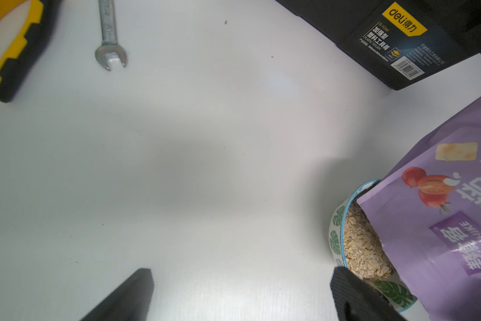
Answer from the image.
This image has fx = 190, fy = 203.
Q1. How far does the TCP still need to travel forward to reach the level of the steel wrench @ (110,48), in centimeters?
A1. Approximately 15.8 cm.

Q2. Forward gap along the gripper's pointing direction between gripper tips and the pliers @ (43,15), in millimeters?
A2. The pliers @ (43,15): 145 mm.

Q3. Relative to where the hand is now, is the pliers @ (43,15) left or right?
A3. Left, as far as I can tell.

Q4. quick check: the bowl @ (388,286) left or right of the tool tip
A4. Easy: right.

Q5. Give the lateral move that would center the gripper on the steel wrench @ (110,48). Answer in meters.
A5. Just about 0.130 m to the left.

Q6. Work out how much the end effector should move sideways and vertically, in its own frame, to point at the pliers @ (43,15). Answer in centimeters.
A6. Shift 17.4 cm to the left and 12.1 cm up.

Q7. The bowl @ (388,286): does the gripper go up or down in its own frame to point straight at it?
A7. In the gripper frame, pointing straight at the bowl @ (388,286) requires the gripper to move down.

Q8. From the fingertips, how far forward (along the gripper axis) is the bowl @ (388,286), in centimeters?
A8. Around 6.7 cm forward.

